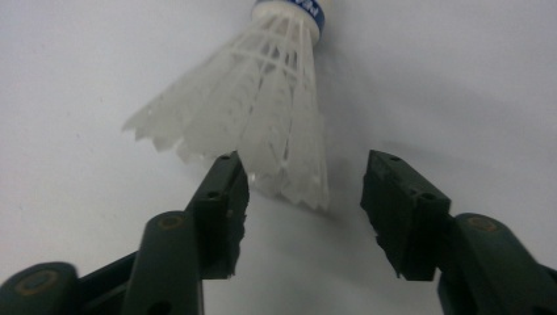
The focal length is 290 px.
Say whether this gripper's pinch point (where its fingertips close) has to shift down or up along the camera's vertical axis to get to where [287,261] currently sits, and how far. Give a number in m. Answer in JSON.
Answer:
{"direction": "down", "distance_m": 0.037}

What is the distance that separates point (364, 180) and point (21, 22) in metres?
0.157

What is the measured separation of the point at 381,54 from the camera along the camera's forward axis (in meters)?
0.112

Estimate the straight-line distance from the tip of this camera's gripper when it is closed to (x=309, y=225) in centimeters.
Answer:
2.2

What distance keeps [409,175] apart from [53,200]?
0.467 ft

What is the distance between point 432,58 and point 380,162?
5.5 cm

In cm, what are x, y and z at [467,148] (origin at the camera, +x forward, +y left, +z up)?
(11.1, -7.4, 0.3)

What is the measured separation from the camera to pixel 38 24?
11.9 cm

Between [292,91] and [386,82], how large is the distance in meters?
0.055

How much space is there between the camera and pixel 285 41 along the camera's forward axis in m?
0.077

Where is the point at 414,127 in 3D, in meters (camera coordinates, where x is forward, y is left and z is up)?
(0.112, -0.054, 0.011)

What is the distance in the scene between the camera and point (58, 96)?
0.396ft

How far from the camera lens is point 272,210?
118 millimetres

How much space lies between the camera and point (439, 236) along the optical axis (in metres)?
0.069

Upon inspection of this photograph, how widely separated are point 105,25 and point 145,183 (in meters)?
0.068

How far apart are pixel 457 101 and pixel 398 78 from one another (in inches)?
0.97

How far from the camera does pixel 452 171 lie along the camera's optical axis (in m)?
0.112

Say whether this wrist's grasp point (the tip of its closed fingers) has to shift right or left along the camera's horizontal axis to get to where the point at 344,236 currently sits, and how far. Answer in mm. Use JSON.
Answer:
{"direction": "right", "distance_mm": 18}

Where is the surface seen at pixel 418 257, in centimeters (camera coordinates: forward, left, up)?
(7.1, -3.5, -2.5)

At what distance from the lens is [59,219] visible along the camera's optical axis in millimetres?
124

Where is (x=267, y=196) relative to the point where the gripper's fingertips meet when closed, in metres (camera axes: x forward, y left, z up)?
(0.005, 0.013, -0.010)

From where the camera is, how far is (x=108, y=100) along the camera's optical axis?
11.9cm
